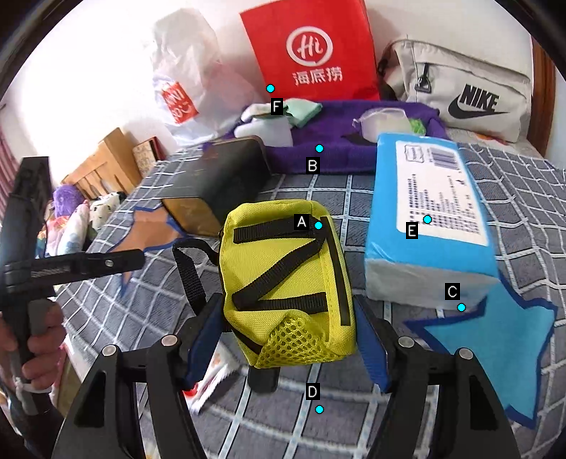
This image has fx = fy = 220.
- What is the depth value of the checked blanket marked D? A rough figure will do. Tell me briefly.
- About 0.10 m from the camera.
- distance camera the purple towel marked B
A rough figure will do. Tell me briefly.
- Looks like 0.24 m.
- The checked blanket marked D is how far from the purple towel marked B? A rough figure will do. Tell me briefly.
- Best guess: 0.25 m.
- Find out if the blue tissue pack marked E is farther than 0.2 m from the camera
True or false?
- False
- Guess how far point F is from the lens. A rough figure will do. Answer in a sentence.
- It's about 0.40 m away.
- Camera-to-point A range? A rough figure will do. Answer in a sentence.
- The depth is 0.14 m.
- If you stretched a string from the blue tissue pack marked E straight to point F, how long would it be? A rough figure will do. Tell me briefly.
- Around 0.43 m.
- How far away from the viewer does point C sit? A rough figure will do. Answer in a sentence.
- I'd estimate 0.11 m.
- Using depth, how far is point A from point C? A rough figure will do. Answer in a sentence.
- I get 0.12 m.
